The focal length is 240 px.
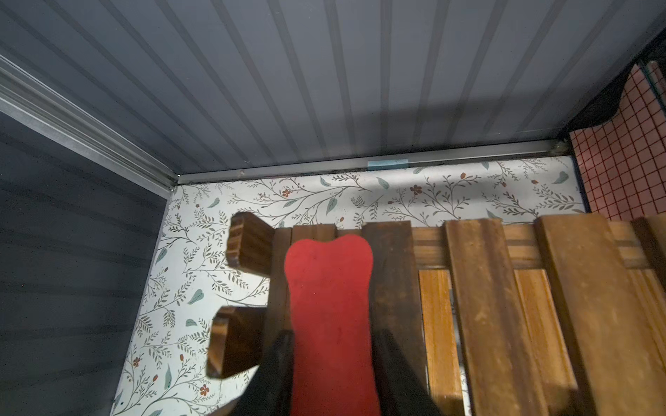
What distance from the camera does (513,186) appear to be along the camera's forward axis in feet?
1.24

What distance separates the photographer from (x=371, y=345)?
0.287 ft

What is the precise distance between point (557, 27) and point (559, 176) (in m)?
0.21

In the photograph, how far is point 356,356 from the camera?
87 mm

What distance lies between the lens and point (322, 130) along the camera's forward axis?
0.41 m

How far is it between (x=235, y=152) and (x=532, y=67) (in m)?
0.48

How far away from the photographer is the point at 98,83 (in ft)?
1.07

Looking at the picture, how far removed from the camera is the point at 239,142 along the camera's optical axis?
1.447 feet

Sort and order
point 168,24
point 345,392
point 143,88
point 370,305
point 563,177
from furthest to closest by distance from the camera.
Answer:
point 563,177 > point 143,88 > point 168,24 > point 370,305 > point 345,392

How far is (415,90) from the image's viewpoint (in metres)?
0.33

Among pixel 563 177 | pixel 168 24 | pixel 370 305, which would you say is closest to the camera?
pixel 370 305

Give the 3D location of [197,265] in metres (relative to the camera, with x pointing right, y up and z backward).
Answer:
(-0.251, -0.099, -0.433)

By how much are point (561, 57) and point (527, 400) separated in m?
0.36

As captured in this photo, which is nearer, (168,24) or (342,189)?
(168,24)

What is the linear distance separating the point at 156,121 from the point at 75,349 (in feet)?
1.21

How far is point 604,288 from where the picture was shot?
0.10 metres

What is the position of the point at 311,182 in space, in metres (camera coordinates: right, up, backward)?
(-0.042, 0.045, -0.451)

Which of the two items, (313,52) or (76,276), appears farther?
(76,276)

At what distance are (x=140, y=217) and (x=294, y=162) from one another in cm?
34.3

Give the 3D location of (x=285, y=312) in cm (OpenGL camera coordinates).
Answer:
(-2.3, -4.7, -11.2)

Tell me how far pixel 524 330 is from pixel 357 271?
72 mm

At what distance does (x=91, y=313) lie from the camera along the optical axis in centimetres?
39.7
